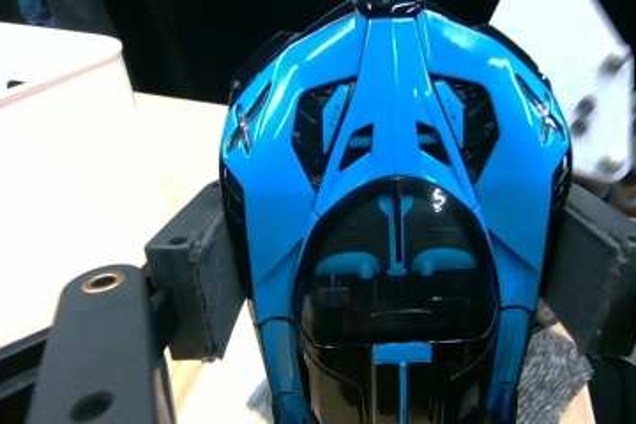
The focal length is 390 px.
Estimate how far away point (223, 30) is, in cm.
116.8
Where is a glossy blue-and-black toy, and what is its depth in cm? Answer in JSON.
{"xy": [396, 166], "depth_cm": 7.2}
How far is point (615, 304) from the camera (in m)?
0.075
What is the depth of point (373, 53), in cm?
6.9
